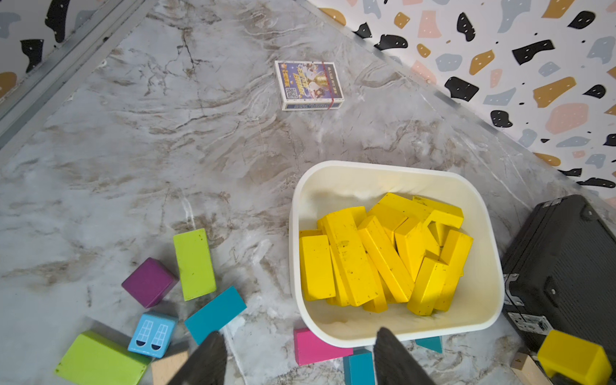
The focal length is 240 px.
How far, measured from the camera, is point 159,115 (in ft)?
0.888

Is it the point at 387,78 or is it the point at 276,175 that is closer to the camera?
the point at 276,175

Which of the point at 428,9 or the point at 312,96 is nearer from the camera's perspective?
the point at 312,96

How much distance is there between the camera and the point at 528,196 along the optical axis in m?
0.429

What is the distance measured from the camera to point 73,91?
252 millimetres

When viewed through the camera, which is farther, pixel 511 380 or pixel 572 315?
pixel 511 380

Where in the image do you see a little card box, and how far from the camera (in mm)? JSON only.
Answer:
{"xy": [309, 85], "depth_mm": 322}

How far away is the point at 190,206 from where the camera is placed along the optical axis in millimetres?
254

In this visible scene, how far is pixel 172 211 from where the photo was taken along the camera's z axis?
0.810 feet

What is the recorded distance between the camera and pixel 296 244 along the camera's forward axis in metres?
0.212

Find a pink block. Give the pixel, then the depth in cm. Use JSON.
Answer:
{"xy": [315, 347], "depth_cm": 24.1}

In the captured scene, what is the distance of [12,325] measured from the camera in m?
0.187

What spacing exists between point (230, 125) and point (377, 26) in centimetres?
29.6

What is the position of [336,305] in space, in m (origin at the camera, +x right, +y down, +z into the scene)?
(0.029, 0.111, 0.252)

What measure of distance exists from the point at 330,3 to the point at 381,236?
35.9 centimetres

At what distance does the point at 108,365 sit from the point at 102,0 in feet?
1.342

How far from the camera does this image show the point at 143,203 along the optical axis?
0.241m

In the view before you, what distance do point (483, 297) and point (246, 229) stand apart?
0.899ft

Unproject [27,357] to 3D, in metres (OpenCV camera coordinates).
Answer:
(-0.225, 0.124, 0.184)
